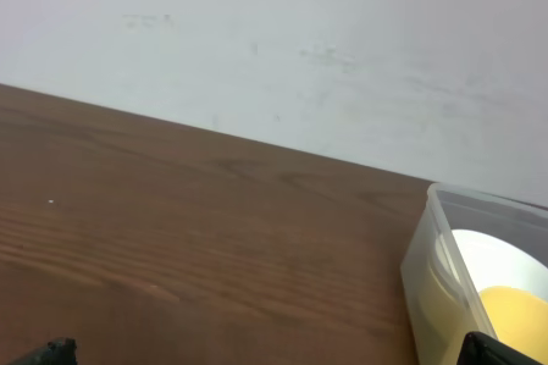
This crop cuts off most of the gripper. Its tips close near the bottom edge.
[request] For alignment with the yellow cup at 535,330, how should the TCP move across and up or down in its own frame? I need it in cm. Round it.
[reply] 19 centimetres to the right and 12 centimetres down.
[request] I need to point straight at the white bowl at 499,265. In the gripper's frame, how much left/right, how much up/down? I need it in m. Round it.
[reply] 0.23 metres to the right and 0.14 metres down.
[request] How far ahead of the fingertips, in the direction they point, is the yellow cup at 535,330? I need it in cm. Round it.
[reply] 14 centimetres.
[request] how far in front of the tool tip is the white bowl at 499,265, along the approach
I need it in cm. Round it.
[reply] 25 centimetres.
